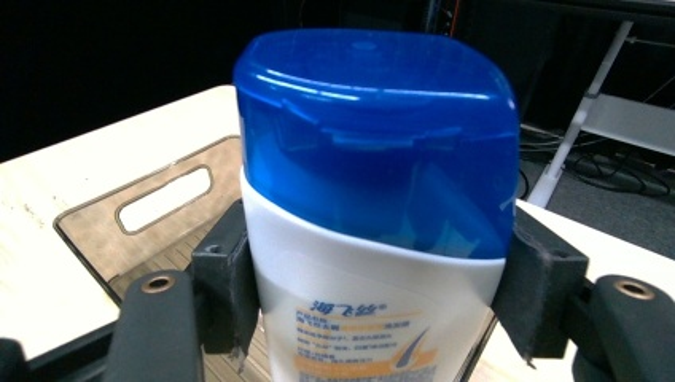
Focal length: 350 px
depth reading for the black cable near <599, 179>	144 centimeters
